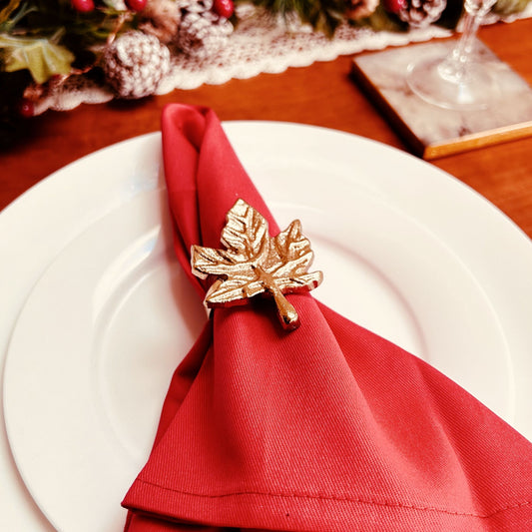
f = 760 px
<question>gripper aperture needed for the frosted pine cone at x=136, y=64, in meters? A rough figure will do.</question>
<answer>0.04 meters</answer>
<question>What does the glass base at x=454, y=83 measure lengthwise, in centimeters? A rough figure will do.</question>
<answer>6 centimeters</answer>
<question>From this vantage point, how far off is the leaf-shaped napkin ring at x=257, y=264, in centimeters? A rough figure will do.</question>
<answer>37 centimeters</answer>
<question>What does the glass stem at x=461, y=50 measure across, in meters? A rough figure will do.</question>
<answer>0.01 meters</answer>
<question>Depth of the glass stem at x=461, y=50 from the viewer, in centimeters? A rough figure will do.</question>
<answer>51 centimeters</answer>
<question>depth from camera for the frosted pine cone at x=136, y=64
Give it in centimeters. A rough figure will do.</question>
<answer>49 centimeters</answer>
